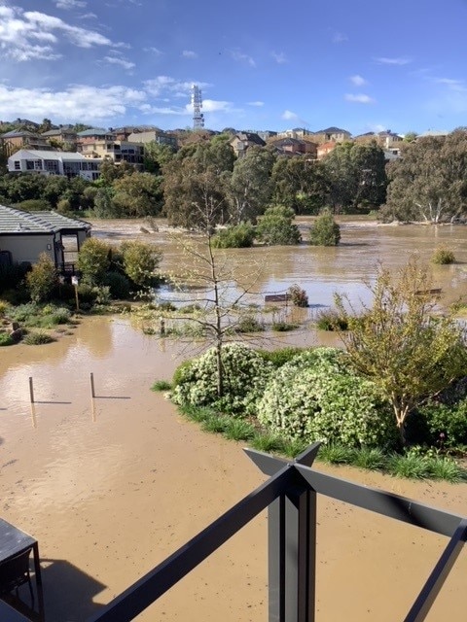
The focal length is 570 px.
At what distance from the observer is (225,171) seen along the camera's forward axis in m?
63.1

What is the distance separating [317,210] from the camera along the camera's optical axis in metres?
71.1

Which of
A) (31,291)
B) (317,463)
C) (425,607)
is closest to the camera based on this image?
(425,607)

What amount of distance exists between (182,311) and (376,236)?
3567 cm

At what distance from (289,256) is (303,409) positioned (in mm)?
30426

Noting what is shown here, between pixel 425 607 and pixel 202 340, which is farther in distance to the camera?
pixel 202 340

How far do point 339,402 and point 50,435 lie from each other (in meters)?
5.63

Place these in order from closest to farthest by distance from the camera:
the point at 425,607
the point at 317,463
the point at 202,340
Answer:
the point at 425,607 → the point at 317,463 → the point at 202,340

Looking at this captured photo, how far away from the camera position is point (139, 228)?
57250 mm

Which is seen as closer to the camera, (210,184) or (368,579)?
(368,579)

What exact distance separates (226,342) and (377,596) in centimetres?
855

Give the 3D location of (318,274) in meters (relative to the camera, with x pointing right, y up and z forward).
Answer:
(4.87, 2.09, 32.50)

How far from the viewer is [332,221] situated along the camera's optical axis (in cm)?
4625

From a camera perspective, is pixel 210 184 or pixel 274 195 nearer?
pixel 210 184

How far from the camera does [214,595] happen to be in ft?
21.6

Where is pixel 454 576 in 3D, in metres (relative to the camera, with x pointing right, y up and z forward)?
(2.63, -3.16, 6.76)

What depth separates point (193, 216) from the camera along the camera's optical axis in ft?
163

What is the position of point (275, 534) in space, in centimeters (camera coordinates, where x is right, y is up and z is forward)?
(21, -108, 275)

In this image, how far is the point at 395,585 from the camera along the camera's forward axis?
21.9 feet

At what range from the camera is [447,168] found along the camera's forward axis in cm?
5797

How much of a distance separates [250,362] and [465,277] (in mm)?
22552

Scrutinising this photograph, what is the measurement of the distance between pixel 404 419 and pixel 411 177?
55.9 metres

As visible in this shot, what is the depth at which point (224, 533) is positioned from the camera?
92.5 inches
